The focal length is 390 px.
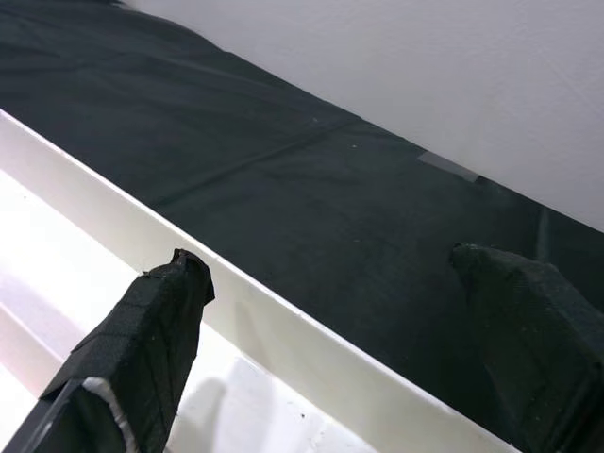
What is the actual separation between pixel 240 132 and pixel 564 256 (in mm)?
311

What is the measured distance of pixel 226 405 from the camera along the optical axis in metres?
0.153

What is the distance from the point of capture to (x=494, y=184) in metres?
0.435

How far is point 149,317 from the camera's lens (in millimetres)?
70

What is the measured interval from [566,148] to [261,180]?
30.6 centimetres

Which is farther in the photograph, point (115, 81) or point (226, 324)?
point (115, 81)

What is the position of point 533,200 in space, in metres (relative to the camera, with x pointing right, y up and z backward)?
(0.242, 0.029, -0.417)

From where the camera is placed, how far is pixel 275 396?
158 millimetres

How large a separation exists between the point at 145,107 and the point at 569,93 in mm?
392

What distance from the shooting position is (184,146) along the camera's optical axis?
0.310m

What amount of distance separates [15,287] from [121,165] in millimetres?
116

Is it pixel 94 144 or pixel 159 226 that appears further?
pixel 94 144

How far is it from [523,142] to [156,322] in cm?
42.6

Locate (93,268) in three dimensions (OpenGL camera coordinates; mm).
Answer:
(-106, -20, -192)

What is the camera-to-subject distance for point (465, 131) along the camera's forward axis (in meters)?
0.422

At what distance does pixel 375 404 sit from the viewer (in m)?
0.137

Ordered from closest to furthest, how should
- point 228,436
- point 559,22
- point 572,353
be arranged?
point 572,353 → point 228,436 → point 559,22

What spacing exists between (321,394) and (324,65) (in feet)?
1.376

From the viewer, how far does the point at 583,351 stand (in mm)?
62

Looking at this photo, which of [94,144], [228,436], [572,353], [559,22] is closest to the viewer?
[572,353]

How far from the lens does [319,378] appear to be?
0.149 meters

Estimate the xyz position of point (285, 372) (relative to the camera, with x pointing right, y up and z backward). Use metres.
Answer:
(-0.009, -0.059, -0.159)

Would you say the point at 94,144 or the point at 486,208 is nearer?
the point at 94,144
